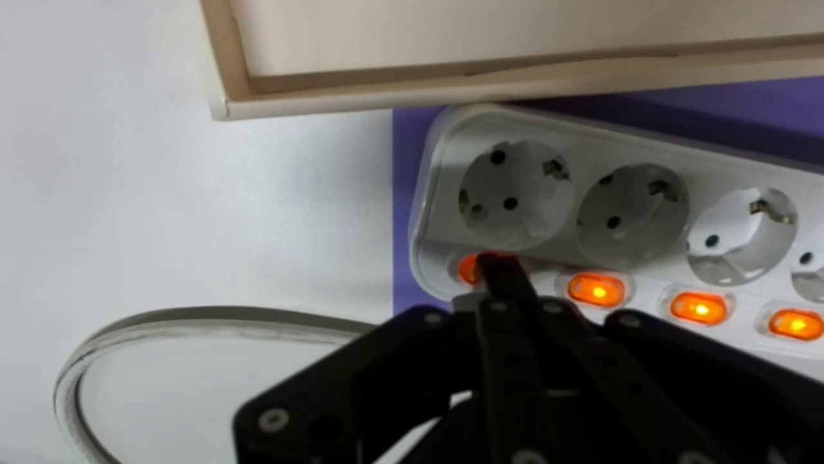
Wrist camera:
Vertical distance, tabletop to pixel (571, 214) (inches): 1.5
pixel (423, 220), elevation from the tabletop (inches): 1.4
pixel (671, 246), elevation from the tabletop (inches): 1.5
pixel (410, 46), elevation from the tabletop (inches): 0.0
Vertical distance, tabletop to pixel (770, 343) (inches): 1.5
